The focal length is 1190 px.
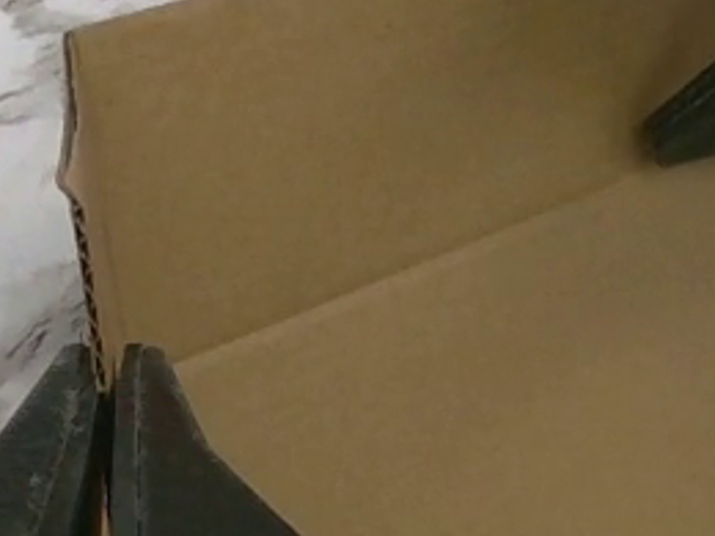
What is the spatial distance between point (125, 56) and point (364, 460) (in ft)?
0.281

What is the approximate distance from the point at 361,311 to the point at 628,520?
0.268ft

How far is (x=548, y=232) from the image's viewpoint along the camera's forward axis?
0.234 meters

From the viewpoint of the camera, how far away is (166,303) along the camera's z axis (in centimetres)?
19.0

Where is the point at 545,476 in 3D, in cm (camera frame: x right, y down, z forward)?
(3.5, 4.0, 24.2)

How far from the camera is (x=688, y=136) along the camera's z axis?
0.238 m

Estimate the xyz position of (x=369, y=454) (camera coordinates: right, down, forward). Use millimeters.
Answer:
(1, 33, 218)

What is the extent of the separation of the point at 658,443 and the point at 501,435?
0.041m

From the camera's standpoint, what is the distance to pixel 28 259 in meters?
0.305

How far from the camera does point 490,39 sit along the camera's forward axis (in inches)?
8.48

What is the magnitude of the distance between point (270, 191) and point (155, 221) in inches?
0.84

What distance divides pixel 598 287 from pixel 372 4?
3.06 inches

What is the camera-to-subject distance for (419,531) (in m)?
0.226

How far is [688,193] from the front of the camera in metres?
0.252

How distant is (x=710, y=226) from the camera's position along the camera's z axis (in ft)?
0.845

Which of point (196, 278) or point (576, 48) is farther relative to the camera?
point (576, 48)

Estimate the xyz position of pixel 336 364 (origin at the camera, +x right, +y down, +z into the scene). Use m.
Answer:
(-0.004, 0.017, 0.211)

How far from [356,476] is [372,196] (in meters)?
0.050

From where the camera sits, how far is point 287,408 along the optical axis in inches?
8.14
